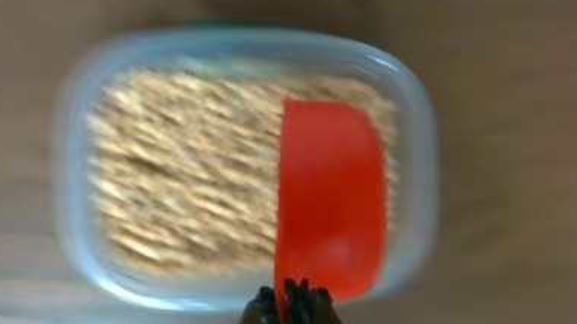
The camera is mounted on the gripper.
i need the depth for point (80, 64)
approximately 26.3 cm

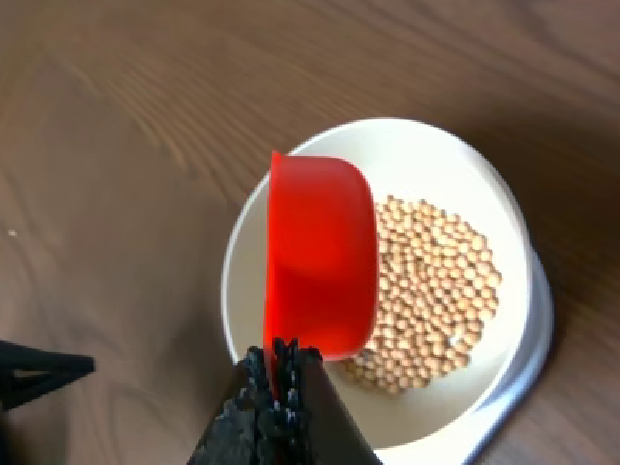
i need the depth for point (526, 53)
approximately 34.4 cm

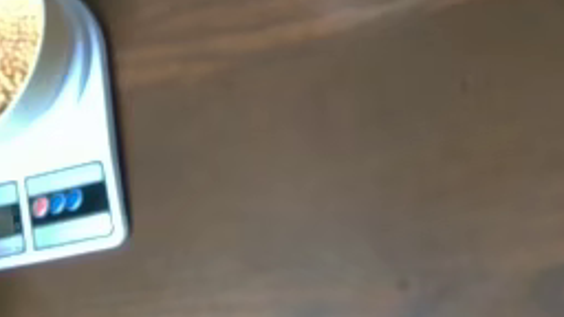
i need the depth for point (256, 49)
approximately 52.4 cm

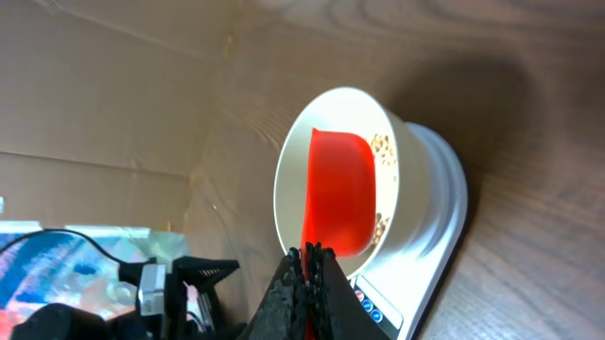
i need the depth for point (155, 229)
approximately 103.8 cm

